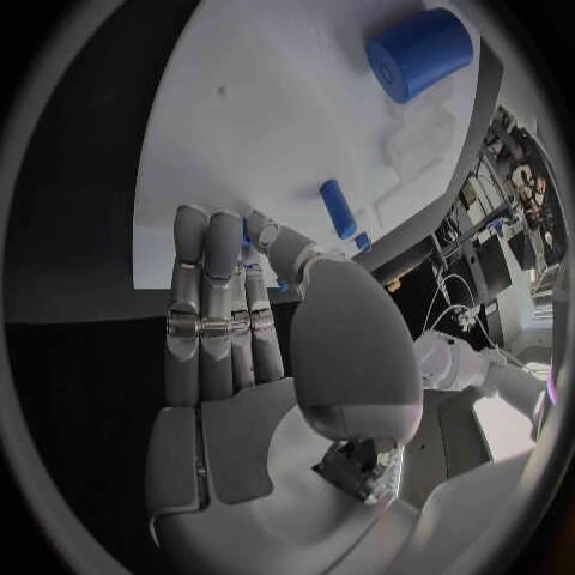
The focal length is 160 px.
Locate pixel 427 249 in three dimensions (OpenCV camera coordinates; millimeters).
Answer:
(1202, -247, 1009)

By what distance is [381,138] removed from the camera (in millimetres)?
98

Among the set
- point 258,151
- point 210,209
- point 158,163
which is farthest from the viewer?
point 210,209

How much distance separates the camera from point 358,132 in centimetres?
9.1

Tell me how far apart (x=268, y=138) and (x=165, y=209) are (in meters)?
0.077

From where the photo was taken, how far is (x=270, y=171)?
0.097m

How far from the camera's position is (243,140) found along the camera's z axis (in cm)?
7.3

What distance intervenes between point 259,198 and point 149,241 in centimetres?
9.6

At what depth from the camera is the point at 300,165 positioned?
10.2 centimetres

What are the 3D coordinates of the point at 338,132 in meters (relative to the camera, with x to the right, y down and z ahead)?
(0.038, -0.086, 0.088)

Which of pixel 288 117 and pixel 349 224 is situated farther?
pixel 349 224

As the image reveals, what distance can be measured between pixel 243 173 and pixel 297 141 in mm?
38

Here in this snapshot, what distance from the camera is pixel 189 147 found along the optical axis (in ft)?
0.207

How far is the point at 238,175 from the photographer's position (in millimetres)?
91

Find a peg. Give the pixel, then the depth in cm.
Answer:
[338,207], 11.0 cm

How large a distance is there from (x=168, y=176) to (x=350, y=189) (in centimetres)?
15.8

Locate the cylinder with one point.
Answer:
(421,54)

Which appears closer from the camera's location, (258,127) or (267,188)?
(258,127)

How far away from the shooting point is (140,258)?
0.114 meters
